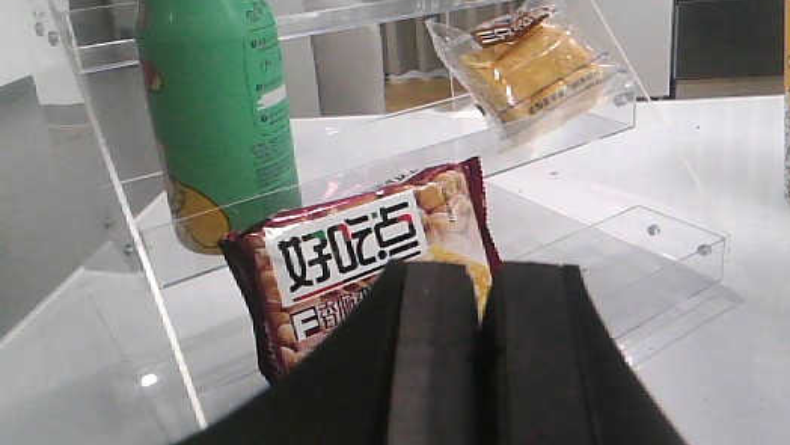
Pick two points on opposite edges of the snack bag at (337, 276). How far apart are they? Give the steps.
True size ~ 13.4 cm
Edge pixels: (248, 305), (488, 229)
Apparent size = sqrt((488 - 248)**2 + (305 - 229)**2) = 252 px
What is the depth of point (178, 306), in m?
0.530
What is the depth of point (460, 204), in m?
0.401
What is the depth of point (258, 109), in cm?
36.3
